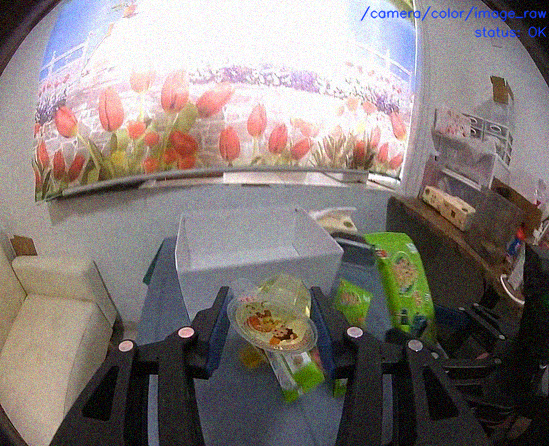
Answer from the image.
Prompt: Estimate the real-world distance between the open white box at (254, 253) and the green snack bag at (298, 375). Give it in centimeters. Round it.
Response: 35 centimeters

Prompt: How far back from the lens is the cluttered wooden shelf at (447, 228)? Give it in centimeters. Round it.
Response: 55 centimeters

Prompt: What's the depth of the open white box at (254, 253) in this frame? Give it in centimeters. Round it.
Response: 54 centimeters

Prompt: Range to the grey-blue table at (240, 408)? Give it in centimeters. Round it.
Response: 22 centimeters

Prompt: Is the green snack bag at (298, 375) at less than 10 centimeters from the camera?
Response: no

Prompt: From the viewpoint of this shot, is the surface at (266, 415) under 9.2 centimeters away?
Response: no

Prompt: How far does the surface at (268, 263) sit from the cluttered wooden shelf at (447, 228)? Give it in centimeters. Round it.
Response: 67 centimeters

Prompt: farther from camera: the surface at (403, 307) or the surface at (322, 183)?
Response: the surface at (322, 183)

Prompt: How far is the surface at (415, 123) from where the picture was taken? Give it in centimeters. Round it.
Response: 64 centimeters

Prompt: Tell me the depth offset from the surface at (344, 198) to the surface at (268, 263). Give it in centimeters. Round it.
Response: -42 centimeters

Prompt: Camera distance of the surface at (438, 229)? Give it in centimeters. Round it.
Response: 55 centimeters

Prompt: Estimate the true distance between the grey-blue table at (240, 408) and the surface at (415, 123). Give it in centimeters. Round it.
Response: 106 centimeters

